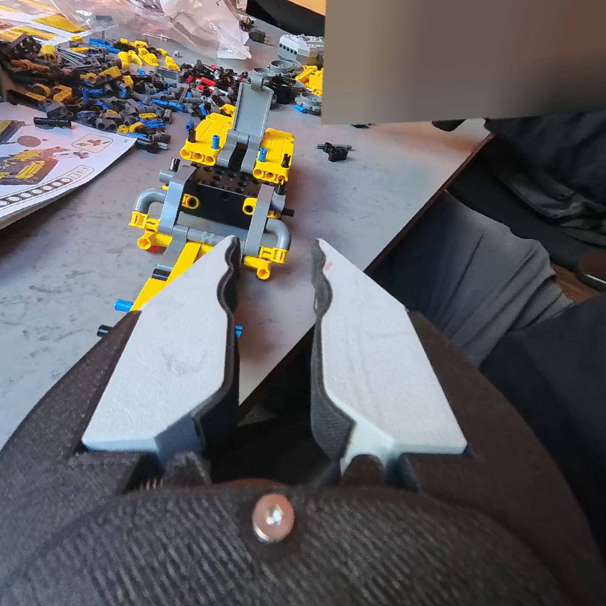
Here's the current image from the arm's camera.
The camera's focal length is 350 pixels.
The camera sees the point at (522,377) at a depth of 254 mm.
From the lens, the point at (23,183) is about 186 mm away.
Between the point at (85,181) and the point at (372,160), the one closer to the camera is the point at (85,181).
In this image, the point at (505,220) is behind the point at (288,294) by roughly 761 mm.
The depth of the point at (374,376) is 79 mm.
